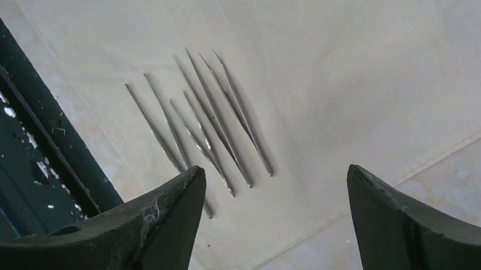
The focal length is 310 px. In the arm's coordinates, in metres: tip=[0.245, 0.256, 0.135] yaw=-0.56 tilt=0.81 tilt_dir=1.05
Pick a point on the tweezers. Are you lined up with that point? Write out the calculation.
Tweezers: pixel (220, 123)
Going straight down, the gripper lands at: (284, 143)
Error right in the picture ≈ -0.056 m
Error up in the picture ≈ 0.017 m
Picture right, in the arm's axes = (cos(yaw), sin(yaw)) = (cos(-0.56), sin(-0.56)) = (0.847, -0.531)
Picture up, in the arm's axes = (-sin(yaw), cos(yaw)) = (0.531, 0.847)
Move = error right · picture right + error up · picture up = -0.056 · (0.847, -0.531) + 0.017 · (0.531, 0.847) = (-0.038, 0.044) m
Target = tip + move = (0.245, 0.256) + (-0.038, 0.044) = (0.207, 0.300) m
Distance to move = √((-0.038)² + 0.044²) = 0.058 m
Lined up (within 0.02 m)? 0.058 ≥ 0.02, so no
